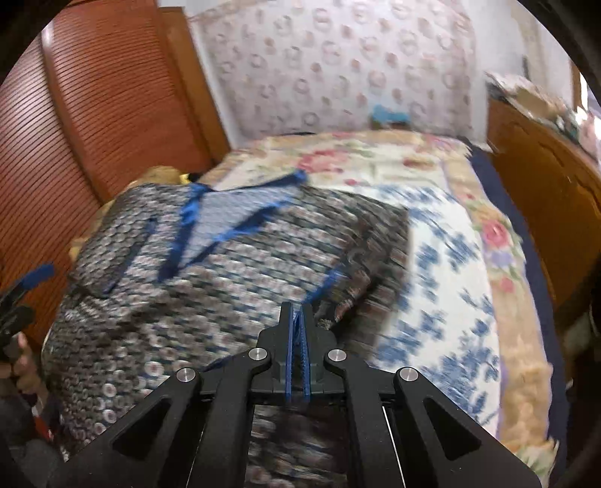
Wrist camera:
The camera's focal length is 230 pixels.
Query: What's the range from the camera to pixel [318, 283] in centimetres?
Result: 21.7
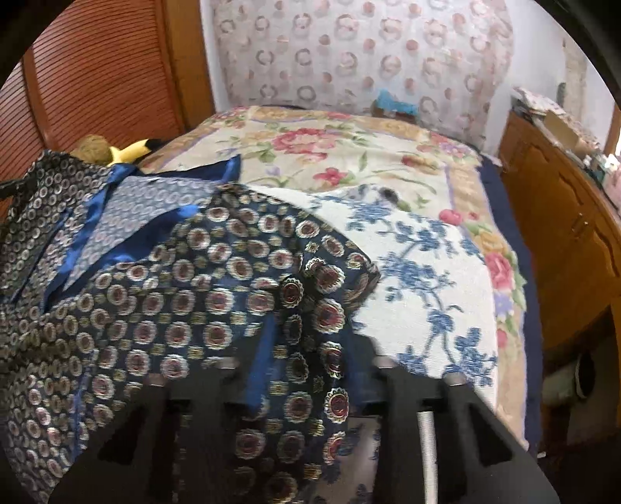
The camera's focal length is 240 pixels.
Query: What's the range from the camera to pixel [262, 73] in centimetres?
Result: 149.4
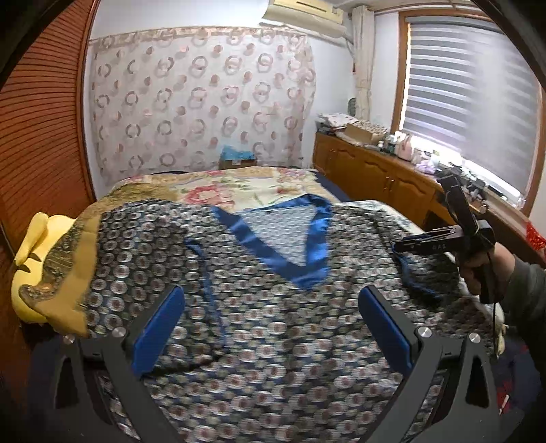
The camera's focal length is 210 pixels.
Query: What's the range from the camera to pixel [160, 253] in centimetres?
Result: 24.2
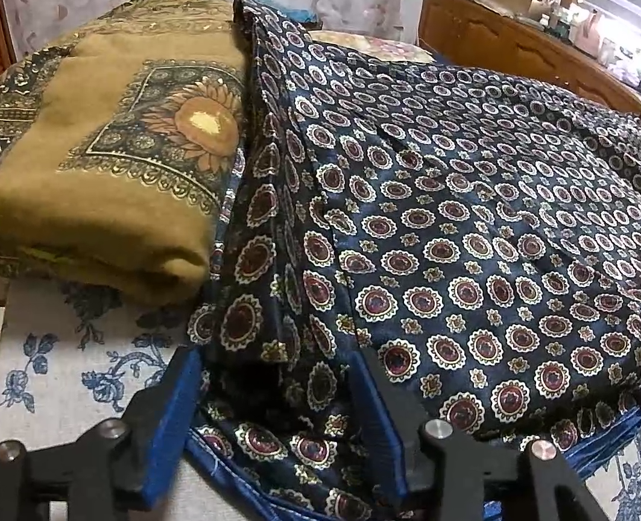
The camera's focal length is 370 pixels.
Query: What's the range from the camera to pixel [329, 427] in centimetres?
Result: 10.3
